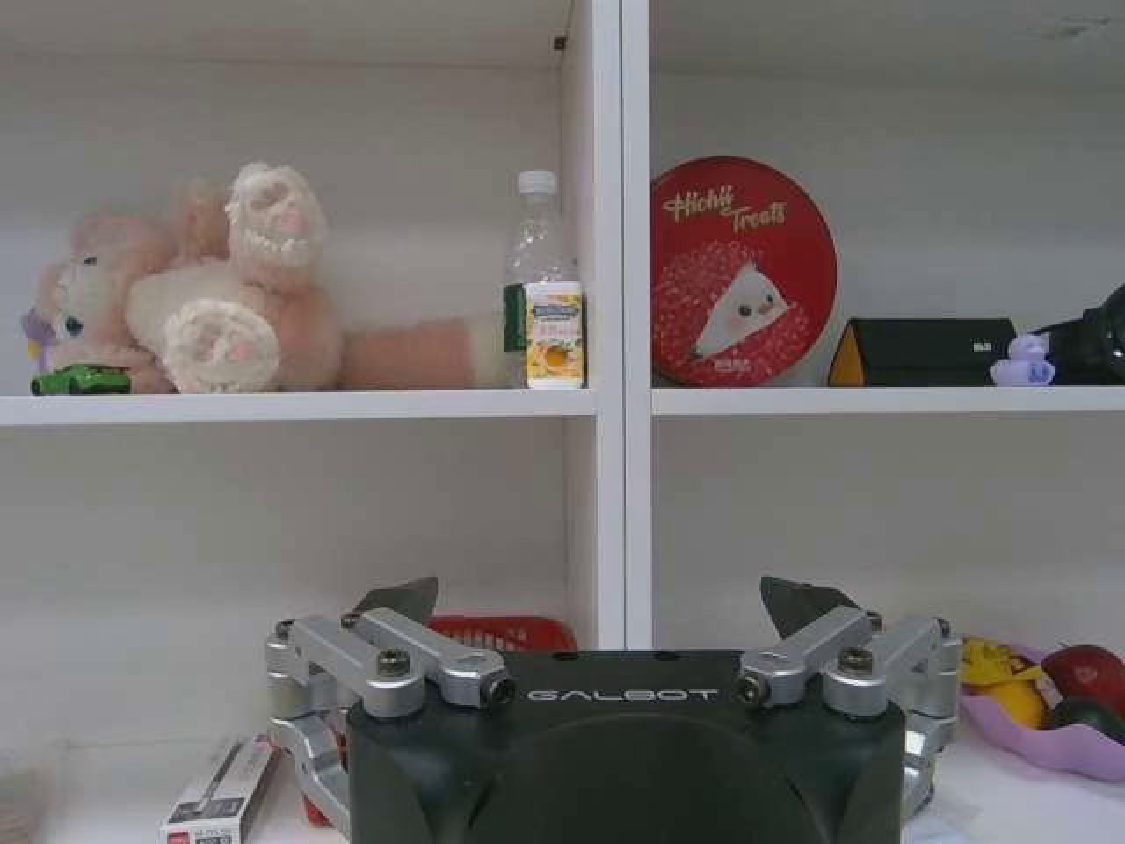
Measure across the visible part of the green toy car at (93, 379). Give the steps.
Actual size ~ 7.6 cm
Edges: (32, 379), (130, 379)
Size in the image = 130 - 32 = 98 px
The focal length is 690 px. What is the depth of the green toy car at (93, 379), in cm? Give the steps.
Depth = focal length * actual size / size in the image = 690 * 7.6 / 98 = 53.5 cm
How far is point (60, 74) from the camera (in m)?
0.643
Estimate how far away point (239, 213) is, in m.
0.485
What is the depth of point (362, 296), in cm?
68.3
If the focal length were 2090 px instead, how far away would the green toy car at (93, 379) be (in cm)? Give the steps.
Depth = focal length * actual size / size in the image = 2090 * 7.6 / 98 = 162.1 cm
